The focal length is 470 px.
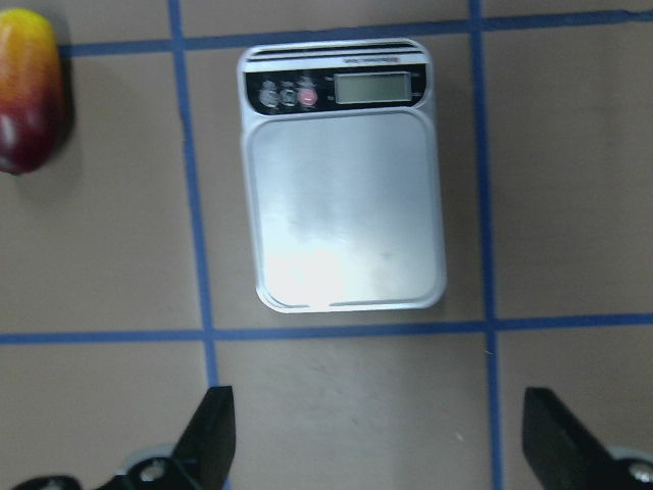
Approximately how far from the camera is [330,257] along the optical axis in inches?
14.60

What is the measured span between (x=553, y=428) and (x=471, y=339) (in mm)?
283

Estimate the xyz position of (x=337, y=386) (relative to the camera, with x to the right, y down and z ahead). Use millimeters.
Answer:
(7, 120, 407)

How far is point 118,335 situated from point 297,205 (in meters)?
0.194

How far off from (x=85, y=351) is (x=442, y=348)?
30.7 centimetres

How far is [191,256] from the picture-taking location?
0.398 m

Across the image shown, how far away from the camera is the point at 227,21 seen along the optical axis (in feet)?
1.236

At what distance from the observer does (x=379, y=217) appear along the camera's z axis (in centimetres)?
36.7

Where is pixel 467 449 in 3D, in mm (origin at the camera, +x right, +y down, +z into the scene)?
(120, 175, 409)

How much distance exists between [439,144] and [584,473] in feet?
1.007

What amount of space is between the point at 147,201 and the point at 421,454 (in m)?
0.319

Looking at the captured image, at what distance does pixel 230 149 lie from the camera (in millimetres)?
387

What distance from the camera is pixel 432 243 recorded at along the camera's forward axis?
367 millimetres

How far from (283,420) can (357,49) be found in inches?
12.19

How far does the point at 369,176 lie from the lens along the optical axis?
36.3 cm

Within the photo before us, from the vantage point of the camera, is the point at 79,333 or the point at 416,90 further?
the point at 79,333

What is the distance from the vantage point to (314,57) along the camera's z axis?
35.5 centimetres

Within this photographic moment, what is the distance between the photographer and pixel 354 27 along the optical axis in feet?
1.232

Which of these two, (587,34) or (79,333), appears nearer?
(587,34)

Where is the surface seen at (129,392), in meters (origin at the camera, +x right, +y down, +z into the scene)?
(-0.174, 0.127, 0.412)
